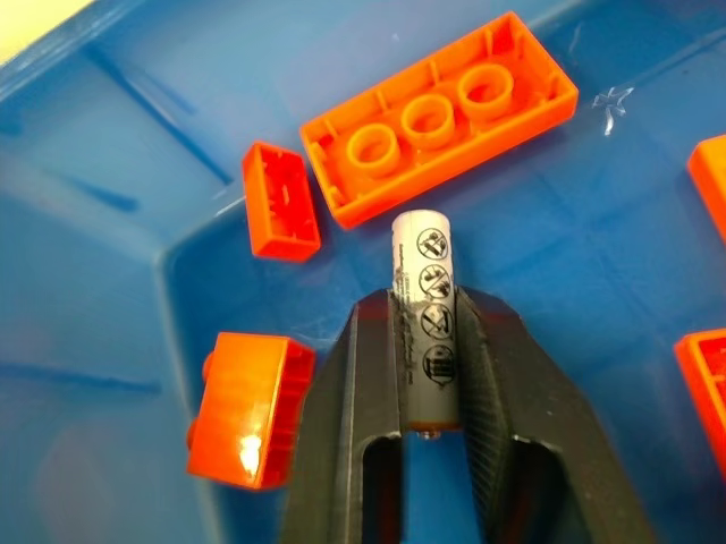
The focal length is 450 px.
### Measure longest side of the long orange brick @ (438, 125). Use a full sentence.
A ruler laid along the long orange brick @ (438, 125) would read about 63 millimeters.

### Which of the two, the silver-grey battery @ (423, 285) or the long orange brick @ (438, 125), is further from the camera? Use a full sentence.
Measured from the camera, the farther of the silver-grey battery @ (423, 285) and the long orange brick @ (438, 125) is the long orange brick.

